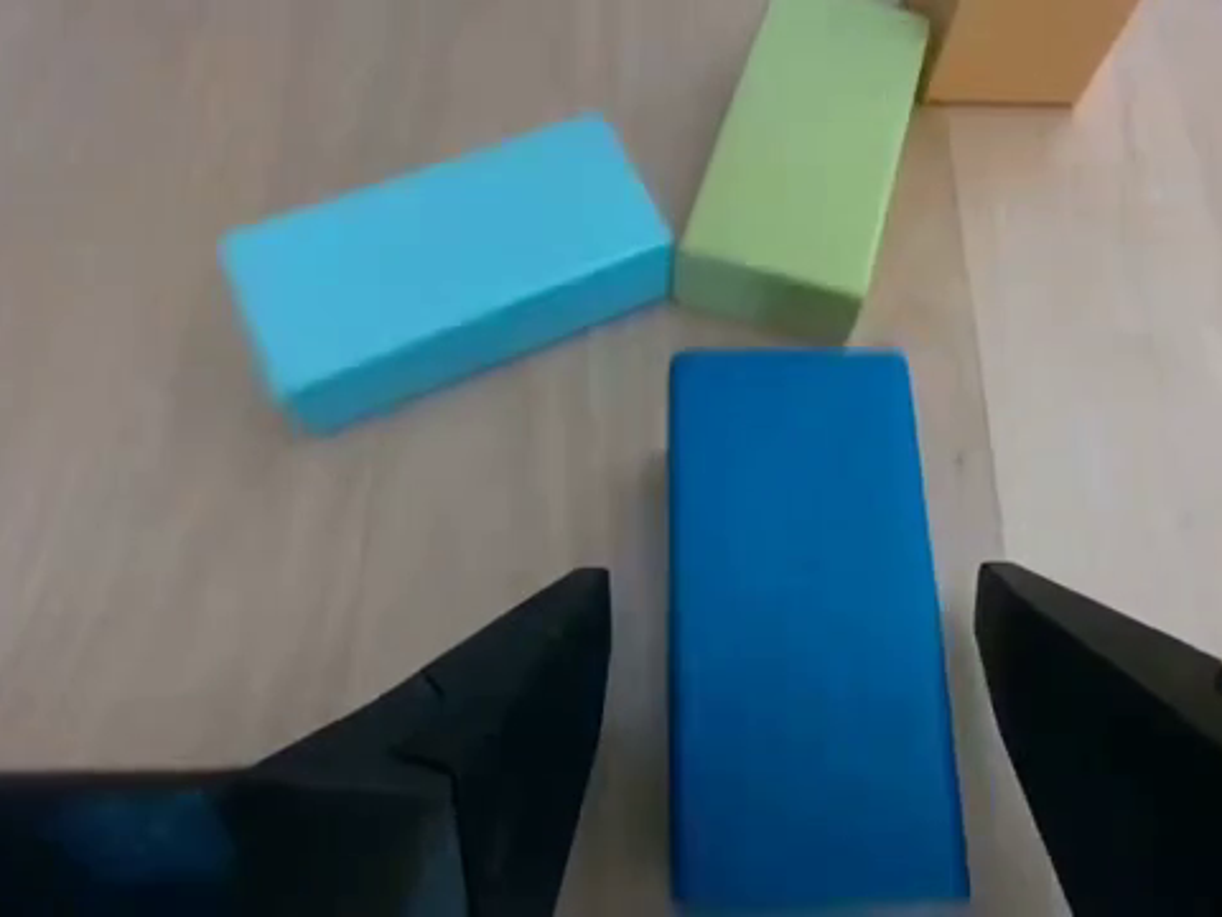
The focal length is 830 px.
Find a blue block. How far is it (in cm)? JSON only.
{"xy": [431, 276], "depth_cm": 12.1}
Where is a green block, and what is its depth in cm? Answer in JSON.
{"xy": [782, 240], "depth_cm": 12.7}
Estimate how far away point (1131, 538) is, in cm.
12.6
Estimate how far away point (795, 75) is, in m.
0.14
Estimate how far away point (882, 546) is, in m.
0.10
